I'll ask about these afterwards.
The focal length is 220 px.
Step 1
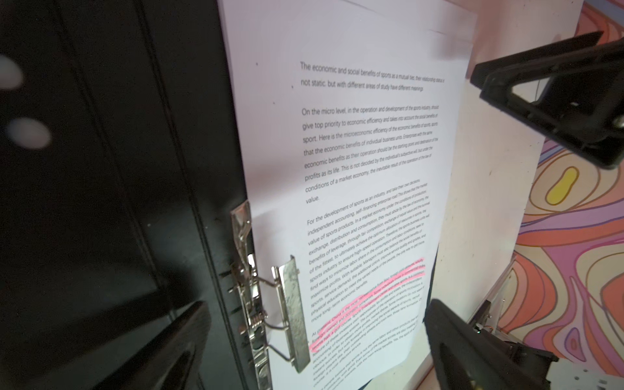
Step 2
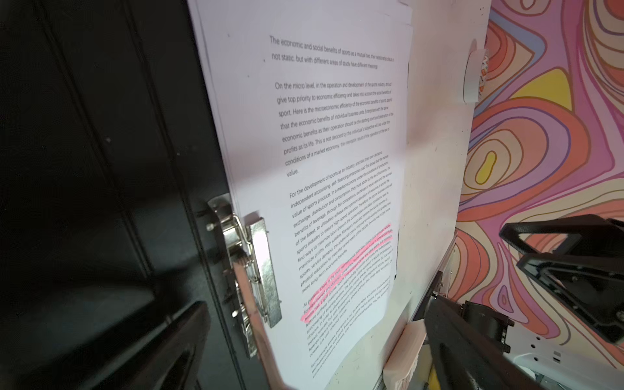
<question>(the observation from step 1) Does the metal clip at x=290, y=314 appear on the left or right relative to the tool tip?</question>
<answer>left</answer>
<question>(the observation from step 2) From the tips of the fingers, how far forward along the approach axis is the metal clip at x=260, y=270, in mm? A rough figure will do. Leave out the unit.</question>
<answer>32</answer>
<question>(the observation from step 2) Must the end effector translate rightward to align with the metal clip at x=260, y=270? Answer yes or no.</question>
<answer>no</answer>
